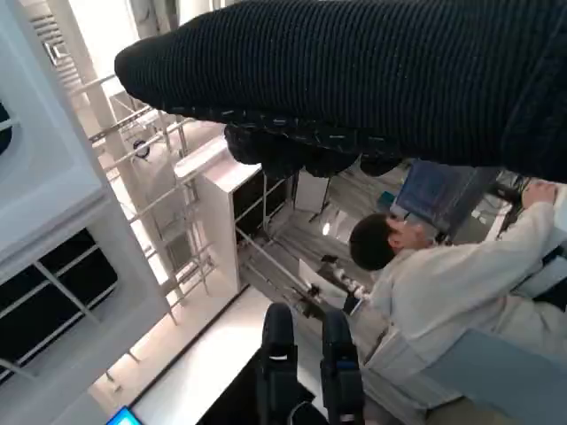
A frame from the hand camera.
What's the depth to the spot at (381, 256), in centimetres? Roughly 128.0 cm
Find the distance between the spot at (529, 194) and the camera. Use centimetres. Roughly 122.4 cm
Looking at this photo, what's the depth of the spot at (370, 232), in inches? Roughly 50.8 in
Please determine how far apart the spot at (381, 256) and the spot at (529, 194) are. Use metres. Roughly 0.546 m
